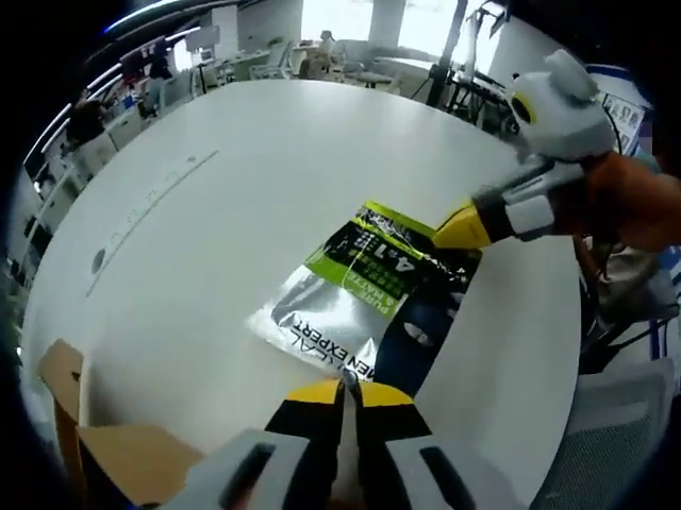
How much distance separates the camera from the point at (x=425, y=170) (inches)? 9.8 inches
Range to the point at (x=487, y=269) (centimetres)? 18.5 centimetres
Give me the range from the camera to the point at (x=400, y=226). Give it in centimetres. 19.4 centimetres
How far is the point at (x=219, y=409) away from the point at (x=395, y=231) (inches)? 7.9 inches
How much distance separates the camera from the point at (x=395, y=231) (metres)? 0.191 metres
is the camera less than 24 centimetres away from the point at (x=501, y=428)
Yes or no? Yes
